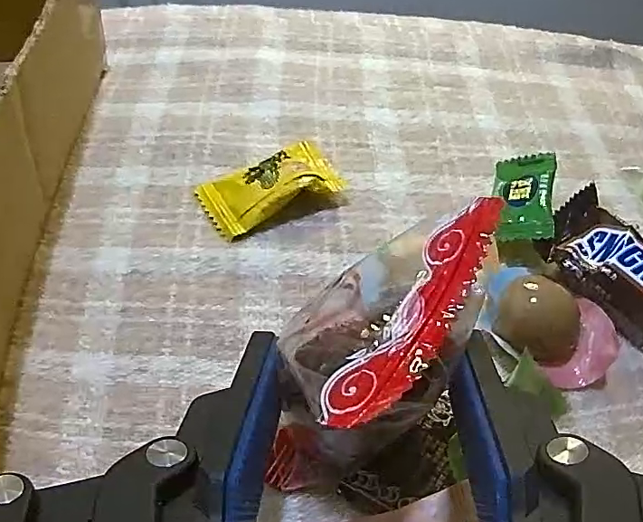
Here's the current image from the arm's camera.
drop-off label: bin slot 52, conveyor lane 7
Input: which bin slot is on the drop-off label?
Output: Slot 52
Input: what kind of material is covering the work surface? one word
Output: Cloth
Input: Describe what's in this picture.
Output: A gripper with two dark jaws is at a clear and red wrapped sweet, with other wrapped sweets on a checked cloth and a cardboard box at the left.
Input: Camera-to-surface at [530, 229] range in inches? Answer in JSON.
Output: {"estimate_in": 6.9}
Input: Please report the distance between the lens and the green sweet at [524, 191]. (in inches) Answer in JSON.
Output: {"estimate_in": 7.4}
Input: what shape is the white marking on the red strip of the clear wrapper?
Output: Curly swirls
